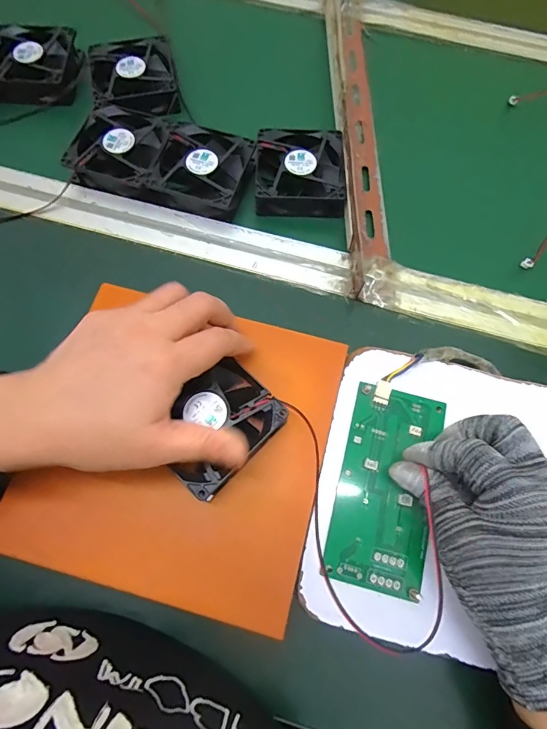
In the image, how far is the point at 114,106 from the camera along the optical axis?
385 mm

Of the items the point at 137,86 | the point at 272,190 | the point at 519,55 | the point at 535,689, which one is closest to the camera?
the point at 535,689

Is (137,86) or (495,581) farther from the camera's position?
(137,86)

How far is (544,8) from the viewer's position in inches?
20.04

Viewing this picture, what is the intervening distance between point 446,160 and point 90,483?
496 millimetres

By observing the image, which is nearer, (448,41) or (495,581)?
(495,581)

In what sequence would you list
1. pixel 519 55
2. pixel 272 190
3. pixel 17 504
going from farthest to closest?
1. pixel 519 55
2. pixel 272 190
3. pixel 17 504

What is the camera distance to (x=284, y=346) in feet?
1.011

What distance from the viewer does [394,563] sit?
26.8 centimetres

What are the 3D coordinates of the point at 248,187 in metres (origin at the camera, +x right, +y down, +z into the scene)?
(-0.024, -0.169, 0.389)

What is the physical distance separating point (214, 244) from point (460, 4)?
0.499m

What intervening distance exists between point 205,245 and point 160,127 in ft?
0.408

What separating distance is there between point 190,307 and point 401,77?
399 mm

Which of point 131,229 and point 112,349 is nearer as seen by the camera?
point 112,349

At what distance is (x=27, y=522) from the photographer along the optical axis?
268 mm

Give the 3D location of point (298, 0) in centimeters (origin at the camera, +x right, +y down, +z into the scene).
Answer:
(3.0, -43.6, 48.9)

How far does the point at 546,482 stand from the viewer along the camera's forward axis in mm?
218

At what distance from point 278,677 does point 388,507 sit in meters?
0.129

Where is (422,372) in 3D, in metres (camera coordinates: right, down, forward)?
(0.113, 0.006, 0.308)

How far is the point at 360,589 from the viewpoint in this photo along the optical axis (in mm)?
264

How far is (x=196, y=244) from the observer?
36.4cm

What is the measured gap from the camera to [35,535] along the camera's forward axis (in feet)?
0.876

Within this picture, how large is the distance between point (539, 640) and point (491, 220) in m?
0.437
